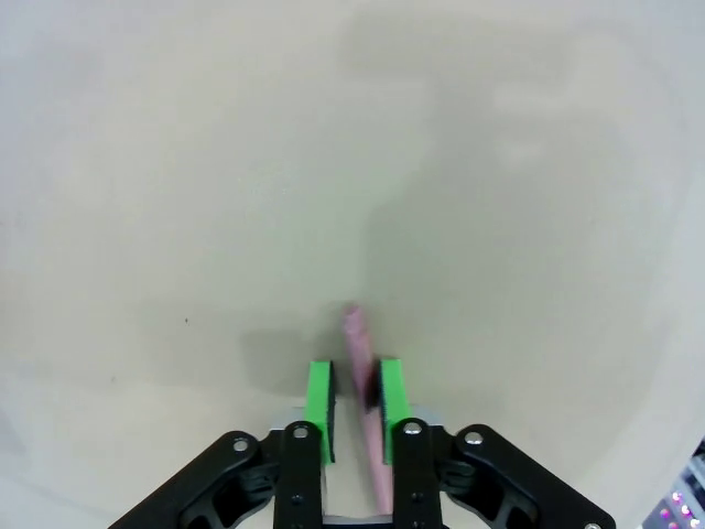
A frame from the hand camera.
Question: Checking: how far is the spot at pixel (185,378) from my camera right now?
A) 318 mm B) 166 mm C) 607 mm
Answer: B

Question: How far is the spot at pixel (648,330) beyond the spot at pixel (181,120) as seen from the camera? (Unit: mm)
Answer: 33 mm

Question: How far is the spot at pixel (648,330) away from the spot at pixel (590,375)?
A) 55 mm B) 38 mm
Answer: B

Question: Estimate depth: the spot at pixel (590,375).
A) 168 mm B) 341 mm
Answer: A

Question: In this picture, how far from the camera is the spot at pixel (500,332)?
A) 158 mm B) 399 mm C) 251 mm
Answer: A

